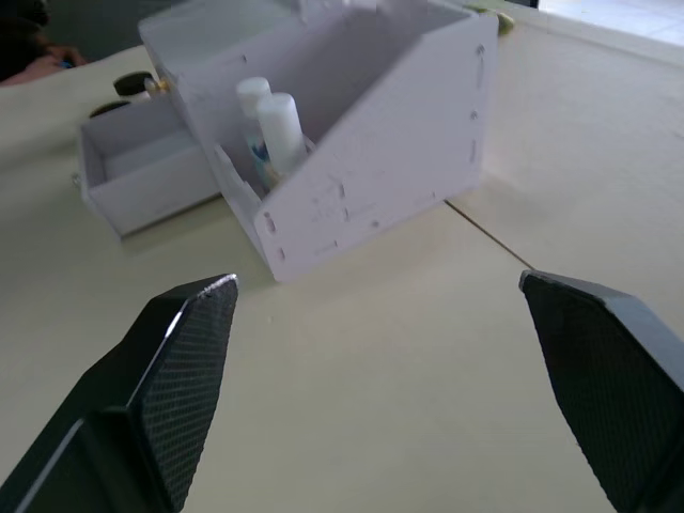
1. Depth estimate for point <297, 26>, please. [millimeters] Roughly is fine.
313
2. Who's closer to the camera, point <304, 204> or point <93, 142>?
point <304, 204>
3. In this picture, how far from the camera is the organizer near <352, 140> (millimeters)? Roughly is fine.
260
